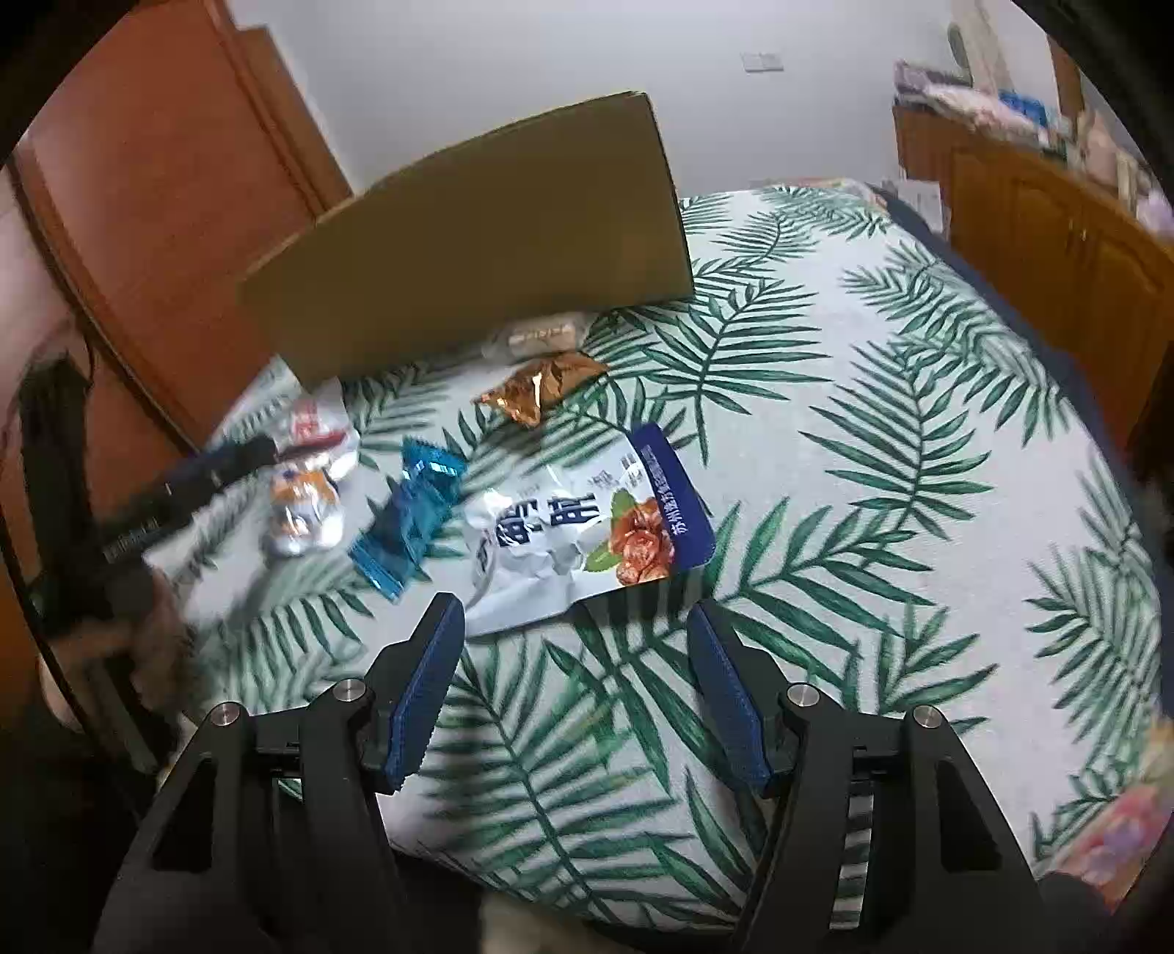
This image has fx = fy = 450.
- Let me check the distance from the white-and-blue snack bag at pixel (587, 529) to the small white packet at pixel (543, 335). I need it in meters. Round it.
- 0.14 m
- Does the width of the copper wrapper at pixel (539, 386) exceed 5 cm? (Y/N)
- N
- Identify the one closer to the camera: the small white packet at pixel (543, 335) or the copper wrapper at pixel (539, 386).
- the copper wrapper
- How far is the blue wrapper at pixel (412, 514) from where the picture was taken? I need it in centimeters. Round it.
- 18 cm
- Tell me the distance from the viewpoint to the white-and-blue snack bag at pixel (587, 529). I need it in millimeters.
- 140 mm
